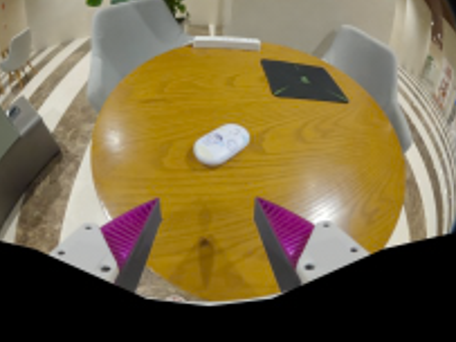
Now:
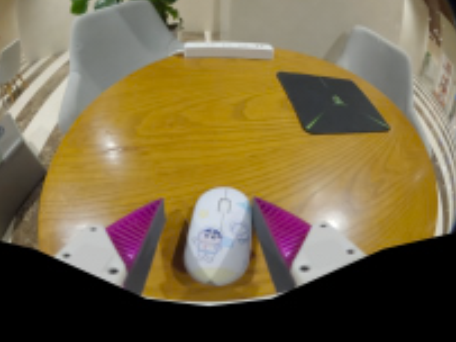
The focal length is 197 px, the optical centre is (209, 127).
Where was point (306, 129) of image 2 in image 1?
[274, 94]
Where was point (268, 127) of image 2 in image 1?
[248, 91]
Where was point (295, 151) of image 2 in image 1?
[264, 105]
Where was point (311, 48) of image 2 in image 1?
[301, 43]
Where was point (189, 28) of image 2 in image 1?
[195, 21]
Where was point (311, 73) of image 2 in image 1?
[288, 61]
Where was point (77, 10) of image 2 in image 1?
[92, 2]
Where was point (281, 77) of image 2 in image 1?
[263, 63]
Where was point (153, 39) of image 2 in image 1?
[165, 32]
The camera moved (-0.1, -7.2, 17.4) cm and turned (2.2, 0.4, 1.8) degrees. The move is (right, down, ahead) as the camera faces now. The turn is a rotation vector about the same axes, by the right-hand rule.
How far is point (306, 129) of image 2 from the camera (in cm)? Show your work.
Same point in image 1: (274, 94)
Lens distortion: too large to triangulate
Depth ≈ 29.0 cm
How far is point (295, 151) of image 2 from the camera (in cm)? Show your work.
Same point in image 1: (264, 105)
Lens distortion: too large to triangulate
Depth ≈ 25.9 cm
